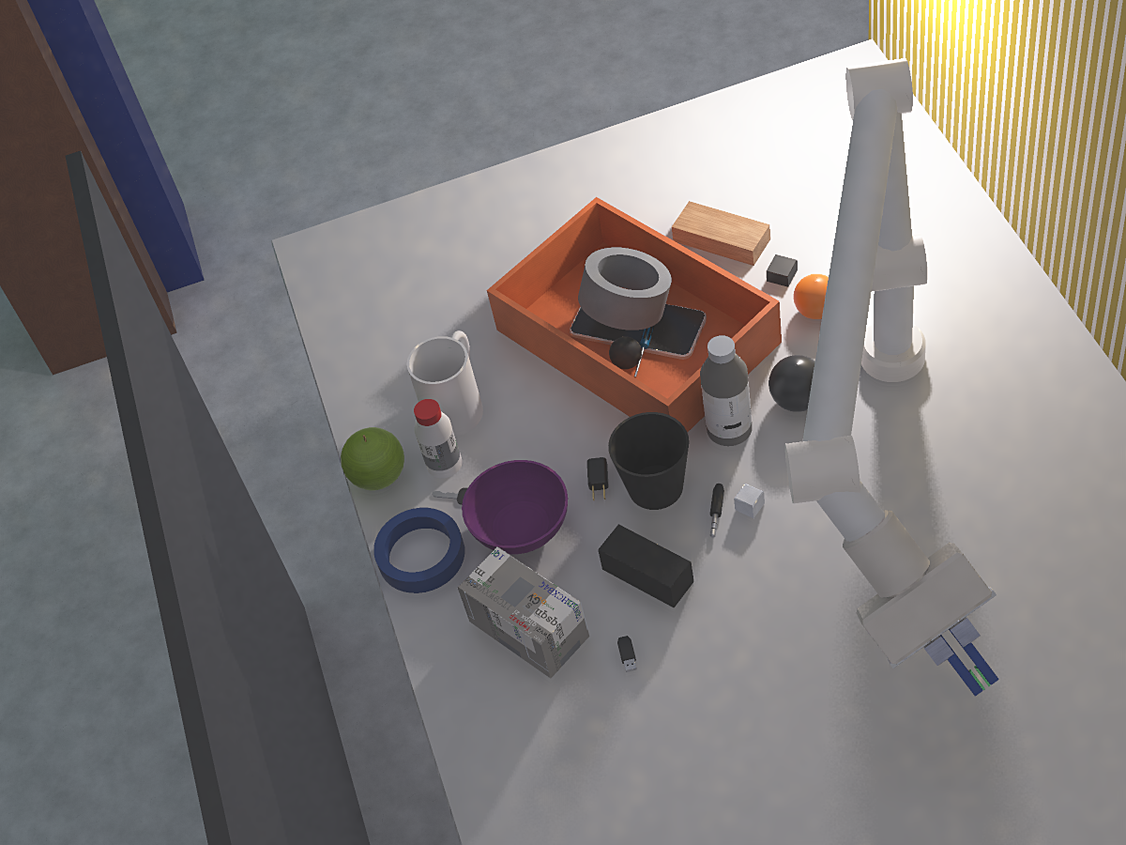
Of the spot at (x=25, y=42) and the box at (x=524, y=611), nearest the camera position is the box at (x=524, y=611).
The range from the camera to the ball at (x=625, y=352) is 2.02m.
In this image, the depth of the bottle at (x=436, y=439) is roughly 1.95m.
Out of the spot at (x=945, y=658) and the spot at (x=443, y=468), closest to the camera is the spot at (x=945, y=658).
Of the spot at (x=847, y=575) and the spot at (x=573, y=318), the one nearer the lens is the spot at (x=847, y=575).
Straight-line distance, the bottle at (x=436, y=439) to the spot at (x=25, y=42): 1.32m.
